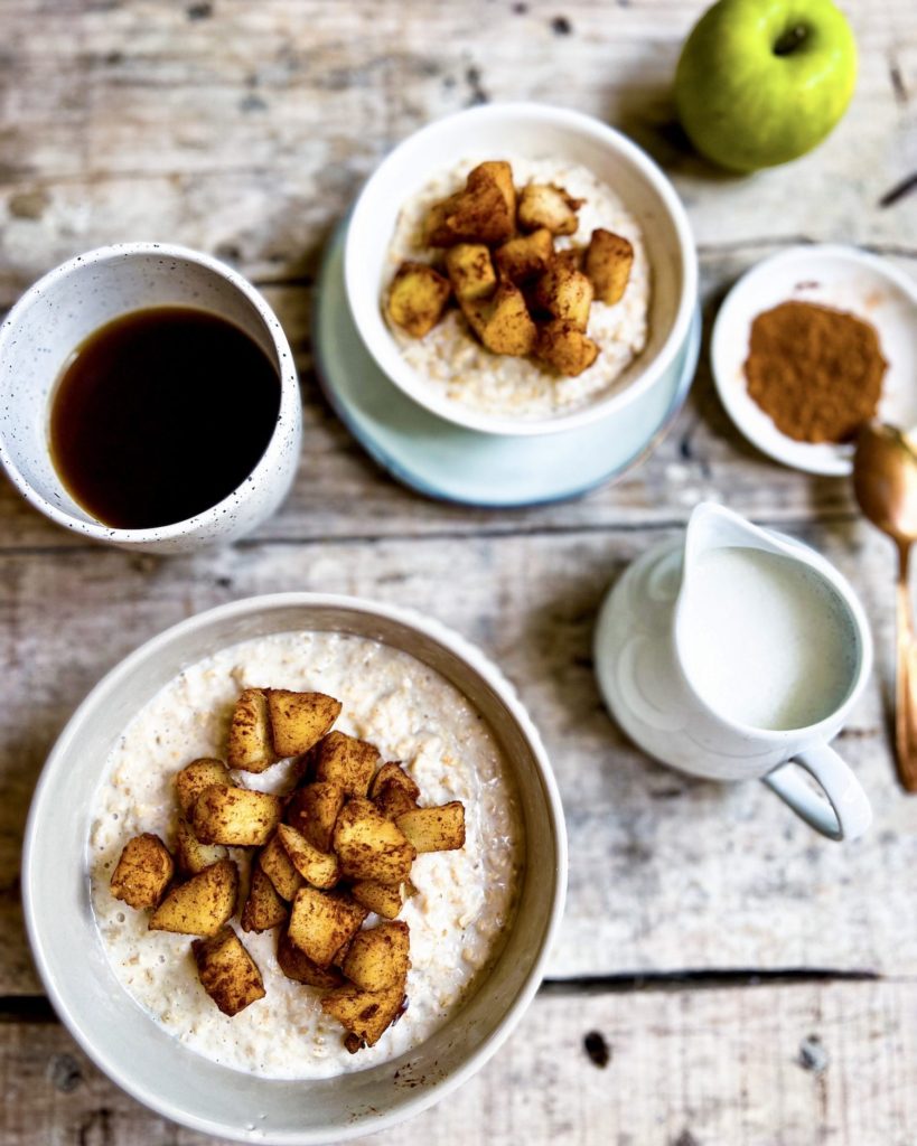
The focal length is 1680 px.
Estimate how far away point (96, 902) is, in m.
0.542
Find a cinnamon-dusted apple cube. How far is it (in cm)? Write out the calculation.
Position in the image: (227, 971)
Edge pixels: (209, 938), (245, 1006)
Size in the image = √((245 − 209)² + (1006 − 938)²) = 77 px
Physical size ≈ 2.4 cm
Distance from the camera = focal length × physical size / size in the image = 1680 × 2.4 / 77 = 52.4 cm
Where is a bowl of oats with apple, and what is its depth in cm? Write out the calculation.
Position in the image: (520, 269)
Edge pixels: (351, 224), (691, 317)
Size in the image = √((691 − 351)² + (317 − 224)²) = 352 px
Physical size ≈ 12.3 cm
Distance from the camera = focal length × physical size / size in the image = 1680 × 12.3 / 352 = 58.7 cm
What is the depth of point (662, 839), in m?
0.603
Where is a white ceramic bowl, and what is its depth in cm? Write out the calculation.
Position in the image: (533, 144)
Edge pixels: (351, 217), (694, 265)
Size in the image = √((694 − 351)² + (265 − 217)²) = 346 px
Physical size ≈ 12.2 cm
Distance from the camera = focal length × physical size / size in the image = 1680 × 12.2 / 346 = 59.2 cm
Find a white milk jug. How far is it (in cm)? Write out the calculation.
Position in the image: (739, 663)
Edge pixels: (655, 547), (866, 827)
Size in the image = √((866 − 655)² + (827 − 547)²) = 351 px
Physical size ≈ 11.5 cm
Distance from the camera = focal length × physical size / size in the image = 1680 × 11.5 / 351 = 55.0 cm
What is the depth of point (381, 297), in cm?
59.2
